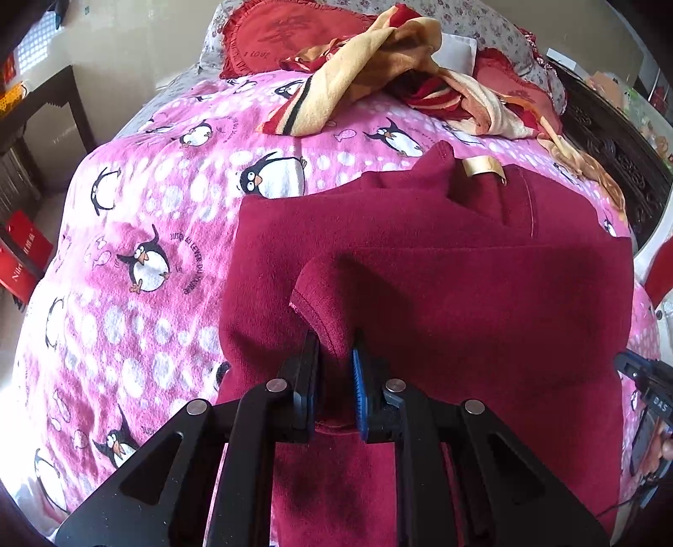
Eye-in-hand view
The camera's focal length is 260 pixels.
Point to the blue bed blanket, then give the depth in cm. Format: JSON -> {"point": null, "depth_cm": null}
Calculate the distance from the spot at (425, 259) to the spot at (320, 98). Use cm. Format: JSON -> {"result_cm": 15.9}
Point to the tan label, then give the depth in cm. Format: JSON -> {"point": [483, 165], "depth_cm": 17.4}
